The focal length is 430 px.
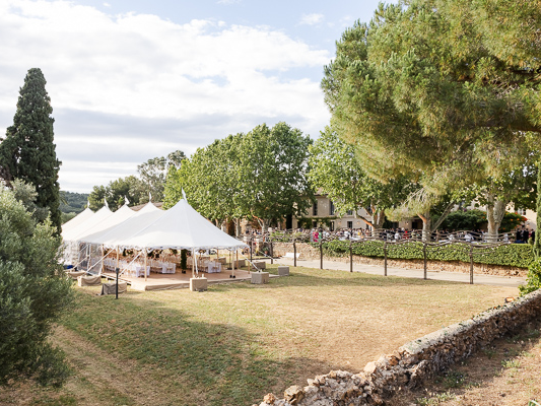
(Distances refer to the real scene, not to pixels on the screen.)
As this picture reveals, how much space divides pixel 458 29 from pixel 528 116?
10.2 feet

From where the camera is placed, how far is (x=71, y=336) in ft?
36.0

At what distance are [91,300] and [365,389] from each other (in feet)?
39.1

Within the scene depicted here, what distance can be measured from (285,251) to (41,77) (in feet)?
68.6

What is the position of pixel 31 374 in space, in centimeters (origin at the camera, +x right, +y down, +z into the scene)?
(-346, 248, 621)

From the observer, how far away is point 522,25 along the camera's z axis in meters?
9.37

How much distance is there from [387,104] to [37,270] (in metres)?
8.66

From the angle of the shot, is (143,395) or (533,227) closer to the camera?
(143,395)

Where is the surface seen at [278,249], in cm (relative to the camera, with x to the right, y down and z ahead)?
(67, 380, 3500)

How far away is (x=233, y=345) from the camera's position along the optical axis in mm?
9359

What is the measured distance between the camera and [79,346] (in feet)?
33.5

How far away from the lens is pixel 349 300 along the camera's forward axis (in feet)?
47.2

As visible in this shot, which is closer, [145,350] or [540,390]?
[540,390]

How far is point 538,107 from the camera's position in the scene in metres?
9.05

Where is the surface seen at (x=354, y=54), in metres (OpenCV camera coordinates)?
(2.72, -4.79, 13.69)

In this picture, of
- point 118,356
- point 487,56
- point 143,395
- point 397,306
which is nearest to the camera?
point 143,395

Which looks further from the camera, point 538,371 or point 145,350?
point 145,350

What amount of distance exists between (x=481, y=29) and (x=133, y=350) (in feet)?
36.1

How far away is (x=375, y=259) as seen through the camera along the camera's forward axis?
87.9ft

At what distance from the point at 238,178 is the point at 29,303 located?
34438mm

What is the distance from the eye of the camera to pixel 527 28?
941 cm

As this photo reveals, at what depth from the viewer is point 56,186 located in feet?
70.6

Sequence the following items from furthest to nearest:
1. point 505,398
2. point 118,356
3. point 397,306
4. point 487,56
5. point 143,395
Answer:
1. point 397,306
2. point 487,56
3. point 118,356
4. point 143,395
5. point 505,398
